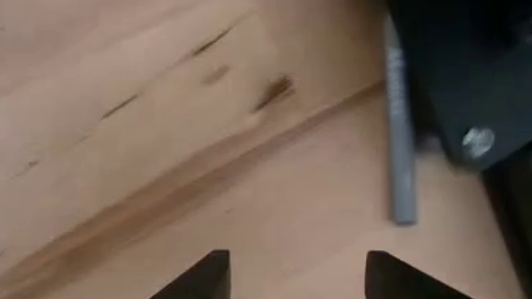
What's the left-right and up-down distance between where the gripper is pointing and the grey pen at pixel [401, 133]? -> 0.037 m to the right and 0.019 m up should do it.
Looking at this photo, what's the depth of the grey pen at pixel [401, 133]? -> Its depth is about 0.153 m.
